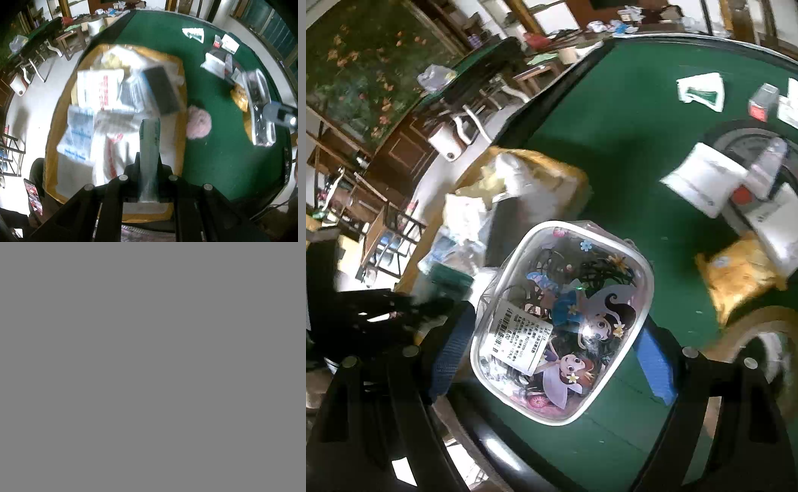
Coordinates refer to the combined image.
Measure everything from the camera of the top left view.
How wide does the green packet near (150, 141) measure? about 1.6 cm
Tell me: the cardboard box near (181, 89) or the green packet near (150, 141), which is nearer the camera? the green packet
